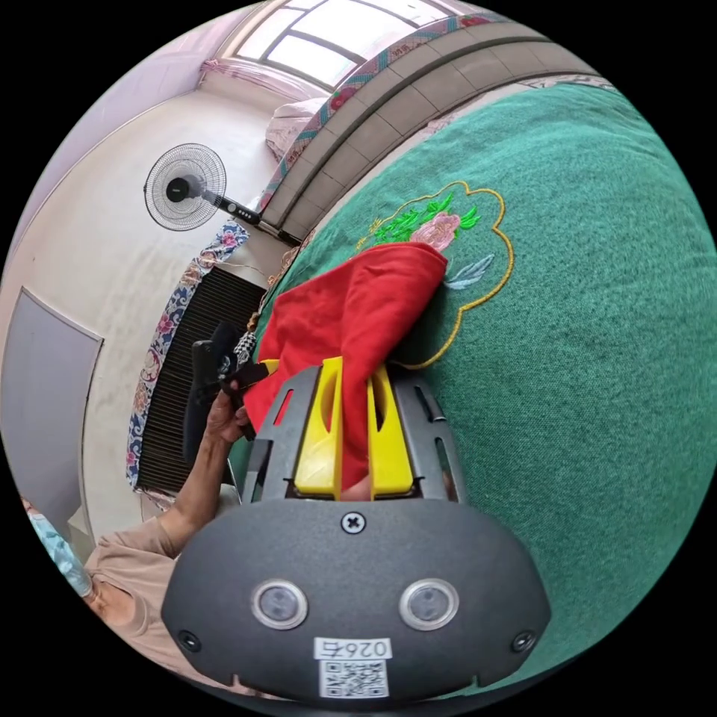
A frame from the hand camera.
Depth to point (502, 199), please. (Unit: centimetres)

About 13.1 centimeters

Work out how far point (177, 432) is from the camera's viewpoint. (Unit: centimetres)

About 92.8 centimeters

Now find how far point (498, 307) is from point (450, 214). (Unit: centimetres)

About 13.8 centimeters

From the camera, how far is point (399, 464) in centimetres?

About 6.7 centimeters

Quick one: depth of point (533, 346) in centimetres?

About 9.6 centimeters

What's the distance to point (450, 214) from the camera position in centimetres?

About 18.2 centimeters

